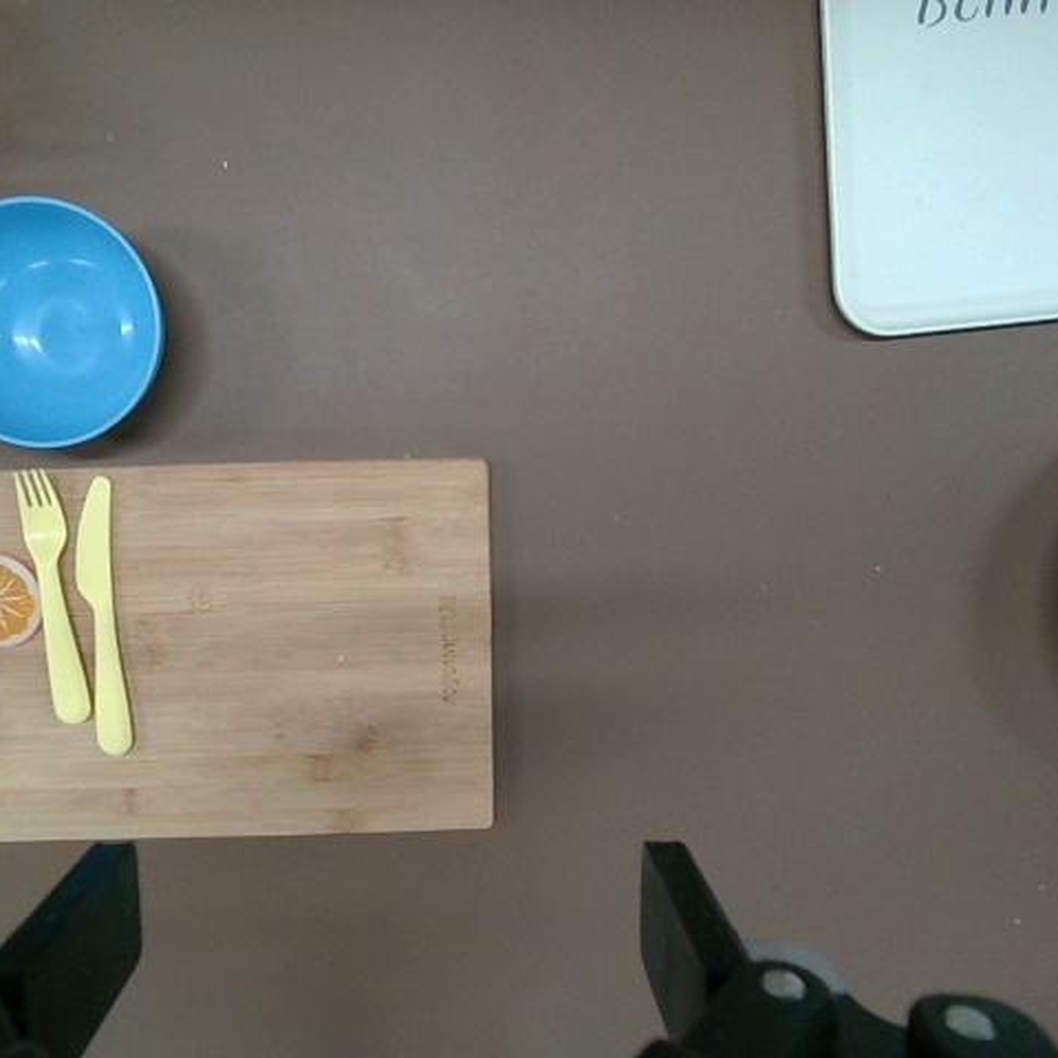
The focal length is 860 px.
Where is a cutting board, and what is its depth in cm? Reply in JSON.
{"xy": [287, 649], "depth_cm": 53.3}
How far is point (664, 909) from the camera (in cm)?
13.1
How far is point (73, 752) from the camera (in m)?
0.54
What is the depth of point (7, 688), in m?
0.53
